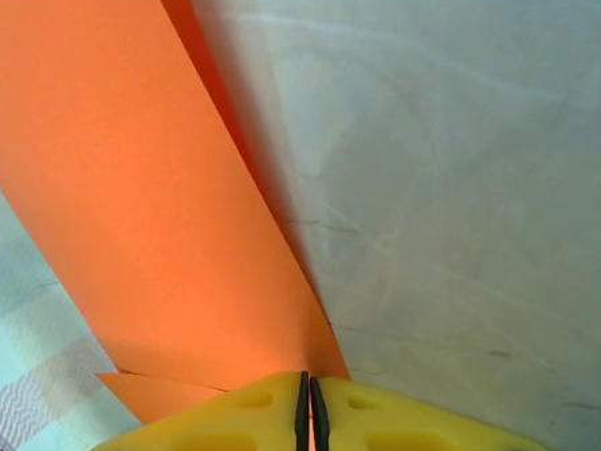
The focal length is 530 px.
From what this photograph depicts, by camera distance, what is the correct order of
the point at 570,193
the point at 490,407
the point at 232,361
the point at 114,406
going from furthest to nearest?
the point at 114,406, the point at 232,361, the point at 490,407, the point at 570,193

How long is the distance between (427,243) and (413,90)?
0.062 ft

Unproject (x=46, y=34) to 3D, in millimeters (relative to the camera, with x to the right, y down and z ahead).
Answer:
(-44, -33, 89)

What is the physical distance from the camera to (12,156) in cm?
12.4

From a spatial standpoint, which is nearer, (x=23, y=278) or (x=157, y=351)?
(x=157, y=351)

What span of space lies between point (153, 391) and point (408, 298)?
0.109 m

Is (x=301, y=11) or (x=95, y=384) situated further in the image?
(x=95, y=384)

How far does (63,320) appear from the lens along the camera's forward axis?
192mm

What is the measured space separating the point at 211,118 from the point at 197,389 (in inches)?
3.20

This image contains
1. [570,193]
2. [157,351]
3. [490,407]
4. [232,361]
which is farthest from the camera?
[157,351]

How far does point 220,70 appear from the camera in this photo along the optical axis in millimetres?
73

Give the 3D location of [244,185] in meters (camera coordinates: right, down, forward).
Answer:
(-0.008, -0.006, 0.079)

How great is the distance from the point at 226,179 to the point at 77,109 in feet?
0.118

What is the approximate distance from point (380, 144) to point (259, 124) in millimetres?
20

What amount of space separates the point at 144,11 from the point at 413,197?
0.045 metres

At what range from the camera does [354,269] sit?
74 millimetres

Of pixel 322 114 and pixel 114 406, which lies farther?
pixel 114 406

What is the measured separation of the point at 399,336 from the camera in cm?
7.4

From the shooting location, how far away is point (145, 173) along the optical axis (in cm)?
9.4

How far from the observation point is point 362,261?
72mm

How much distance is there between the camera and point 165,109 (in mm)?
80

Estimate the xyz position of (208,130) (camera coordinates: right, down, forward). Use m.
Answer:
(-0.014, -0.014, 0.077)

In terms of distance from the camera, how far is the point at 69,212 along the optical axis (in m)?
0.123
